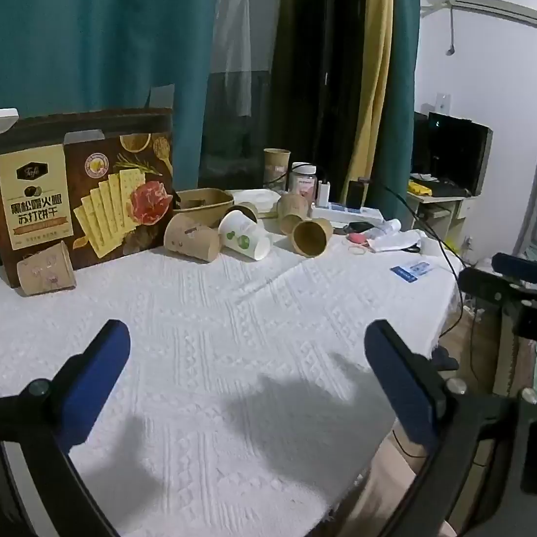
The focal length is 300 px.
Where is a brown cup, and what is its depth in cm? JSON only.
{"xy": [188, 238], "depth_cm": 51.1}
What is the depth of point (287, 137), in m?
1.39
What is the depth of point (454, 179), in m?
1.59
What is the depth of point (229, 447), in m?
0.22
